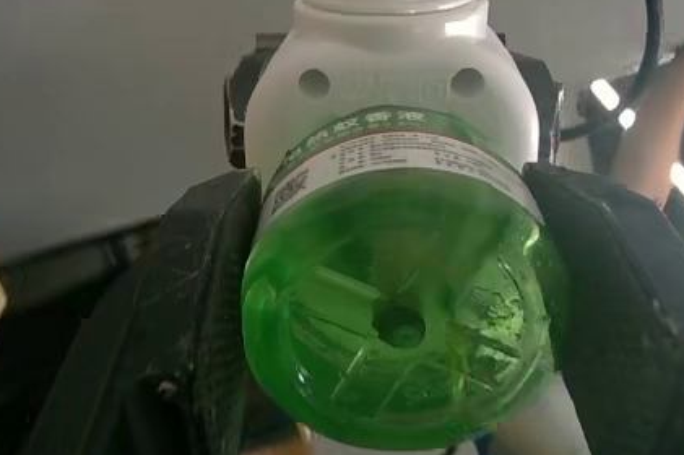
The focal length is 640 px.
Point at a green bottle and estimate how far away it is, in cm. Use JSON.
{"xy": [403, 278], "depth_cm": 7.7}
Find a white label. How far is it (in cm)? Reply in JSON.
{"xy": [379, 151], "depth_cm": 8.1}
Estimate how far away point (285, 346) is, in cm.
7.9
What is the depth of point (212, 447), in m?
0.064
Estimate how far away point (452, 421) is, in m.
0.081
